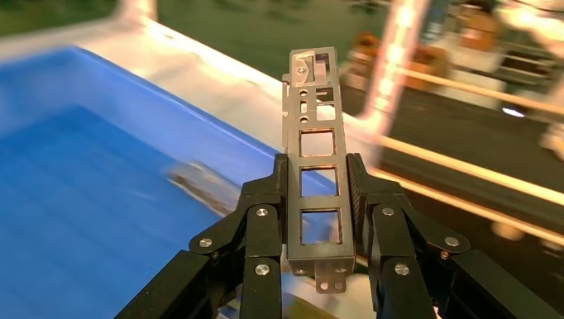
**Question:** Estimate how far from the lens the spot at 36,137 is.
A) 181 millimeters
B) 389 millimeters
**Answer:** B) 389 millimeters

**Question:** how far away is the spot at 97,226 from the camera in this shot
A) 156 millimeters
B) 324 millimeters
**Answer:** B) 324 millimeters

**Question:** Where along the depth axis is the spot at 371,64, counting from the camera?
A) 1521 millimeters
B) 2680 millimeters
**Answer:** A) 1521 millimeters

